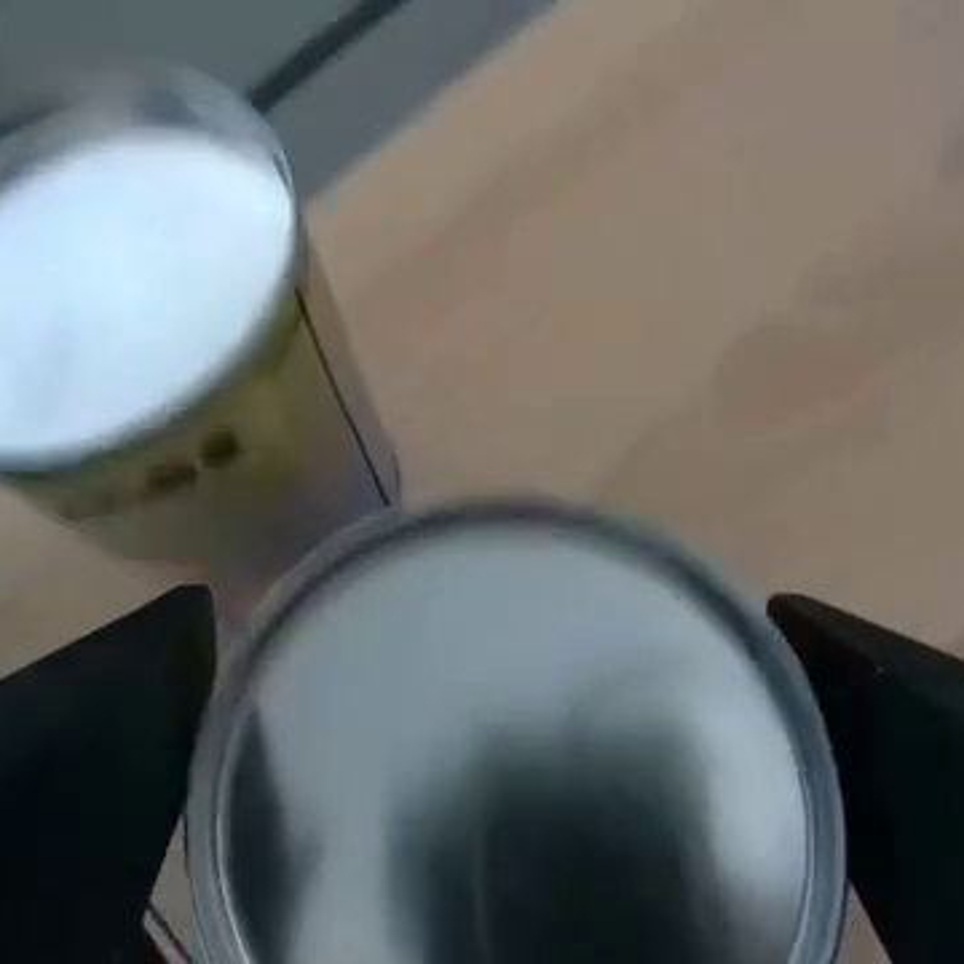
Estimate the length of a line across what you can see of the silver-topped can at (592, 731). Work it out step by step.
True span ≈ 5.8 cm
Endpoints: (204, 731), (826, 731)
Span in the image = 826 − 204 = 622 px
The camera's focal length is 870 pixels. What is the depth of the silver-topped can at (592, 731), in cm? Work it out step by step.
Depth = focal length × true span ÷ span in the image = 870 × 5.8 ÷ 622 = 8.1 cm
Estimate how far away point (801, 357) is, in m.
0.208
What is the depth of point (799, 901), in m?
0.074
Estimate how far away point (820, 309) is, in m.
0.213
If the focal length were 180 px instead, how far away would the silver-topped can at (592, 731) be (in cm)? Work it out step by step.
Depth = focal length × true span ÷ span in the image = 180 × 5.8 ÷ 622 = 1.7 cm
